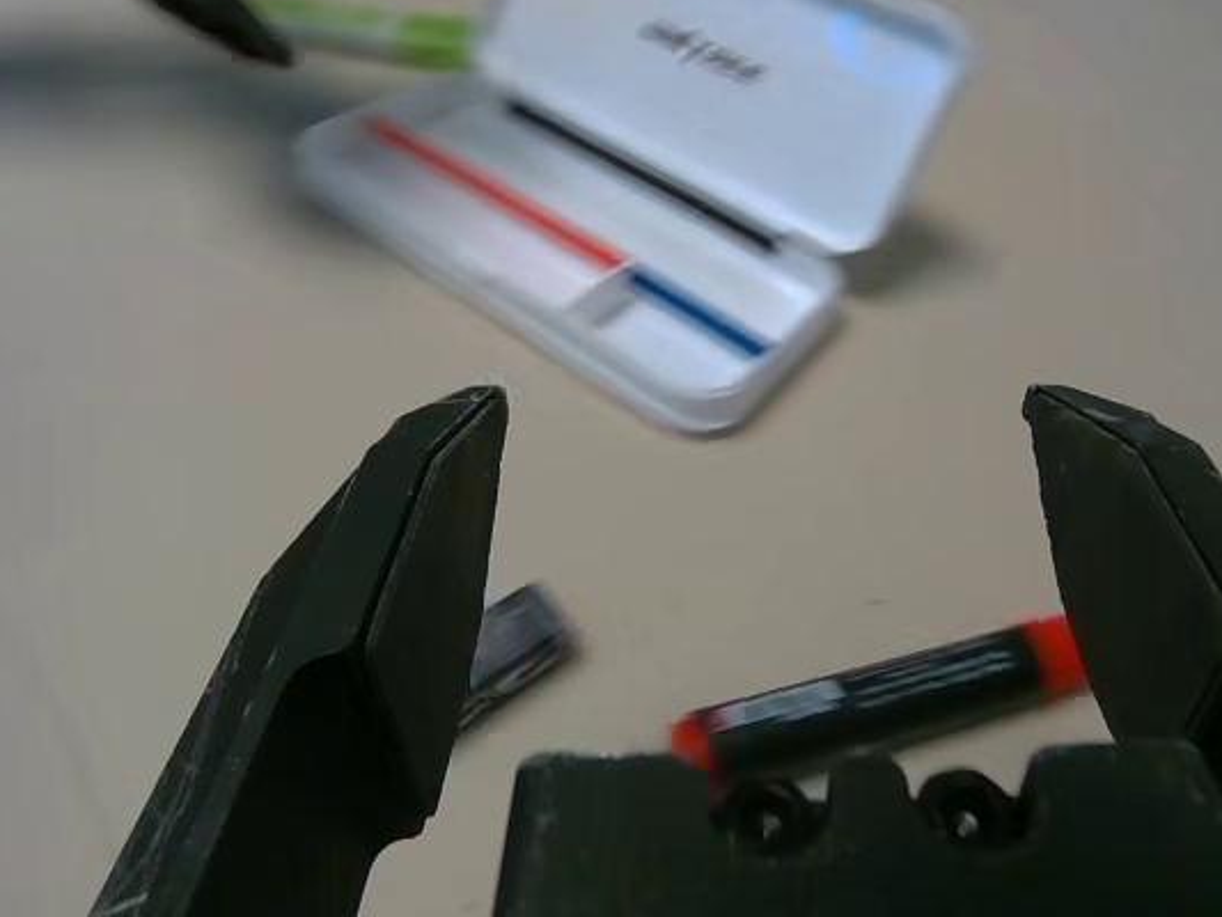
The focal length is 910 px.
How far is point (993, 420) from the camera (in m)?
0.29
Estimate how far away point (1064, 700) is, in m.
0.22
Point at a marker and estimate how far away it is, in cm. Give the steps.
Location: (954, 686)
Opposite edges: (866, 667), (886, 740)
Span in the image = √((886 - 866)² + (740 - 667)²) = 76 px
True span ≈ 1.6 cm
Depth = focal length · true span / span in the image = 910 · 1.6 / 76 = 19.2 cm
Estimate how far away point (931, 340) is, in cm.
31.0
